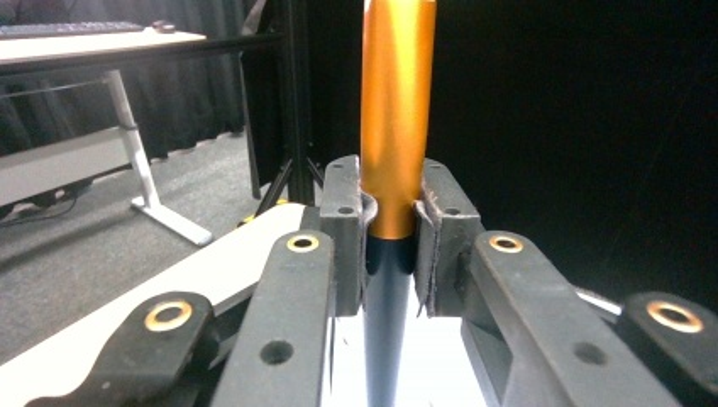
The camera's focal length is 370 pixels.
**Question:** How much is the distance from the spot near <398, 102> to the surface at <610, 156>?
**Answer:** That's roughly 842mm.

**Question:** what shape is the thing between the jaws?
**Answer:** It's a long, straight cylinder.

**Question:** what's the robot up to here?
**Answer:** Gripping an upright rod

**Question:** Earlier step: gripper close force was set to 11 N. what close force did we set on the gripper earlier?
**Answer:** The close force was set to 11 N.

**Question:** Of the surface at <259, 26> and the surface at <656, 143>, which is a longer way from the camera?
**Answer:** The surface at <259, 26> is the more distant one.

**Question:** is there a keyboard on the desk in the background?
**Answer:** Yes, there's a keyboard on the desk at the upper left.

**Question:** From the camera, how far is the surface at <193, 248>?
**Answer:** The surface at <193, 248> sits about 1423mm away.

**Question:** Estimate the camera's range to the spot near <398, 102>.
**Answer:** I'd say 86mm.

